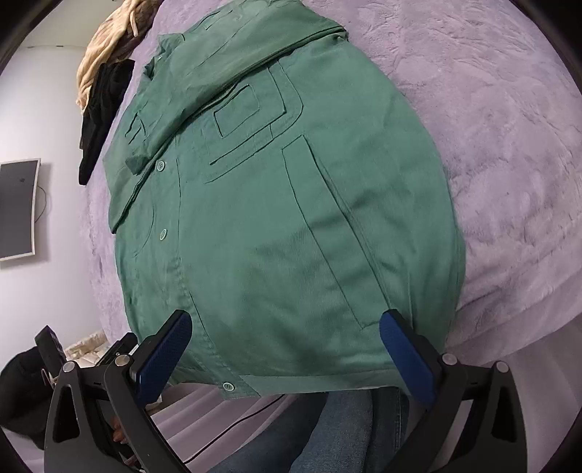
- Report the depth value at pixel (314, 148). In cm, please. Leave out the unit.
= 13.6
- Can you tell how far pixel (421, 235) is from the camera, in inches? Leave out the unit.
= 3.9
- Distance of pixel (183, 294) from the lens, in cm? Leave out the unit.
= 21.1
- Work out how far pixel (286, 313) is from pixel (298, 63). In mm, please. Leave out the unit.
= 202
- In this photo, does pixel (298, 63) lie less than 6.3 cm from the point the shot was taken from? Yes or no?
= no
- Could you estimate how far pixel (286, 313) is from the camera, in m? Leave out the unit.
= 0.148
